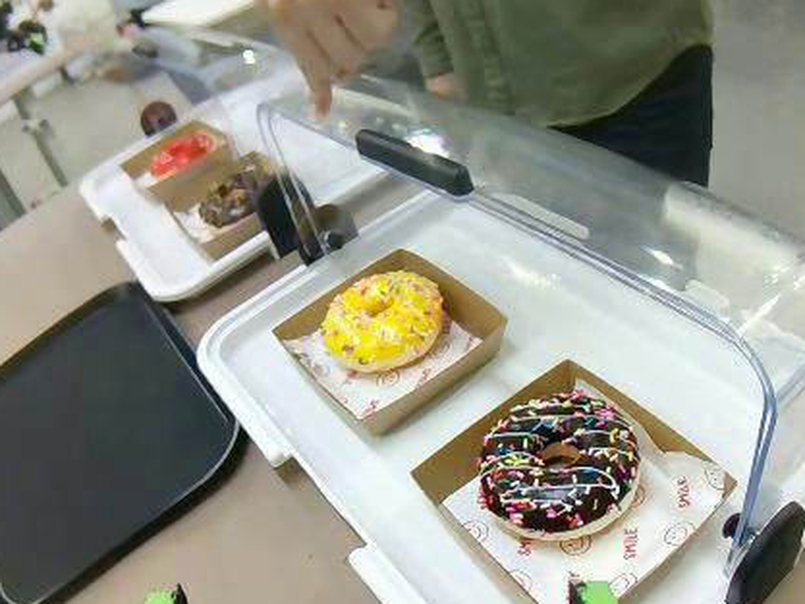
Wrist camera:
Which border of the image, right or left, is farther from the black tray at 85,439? right
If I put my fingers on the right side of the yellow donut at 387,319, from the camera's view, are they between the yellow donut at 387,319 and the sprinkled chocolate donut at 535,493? yes
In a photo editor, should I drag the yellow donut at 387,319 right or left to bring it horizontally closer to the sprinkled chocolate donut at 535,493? right
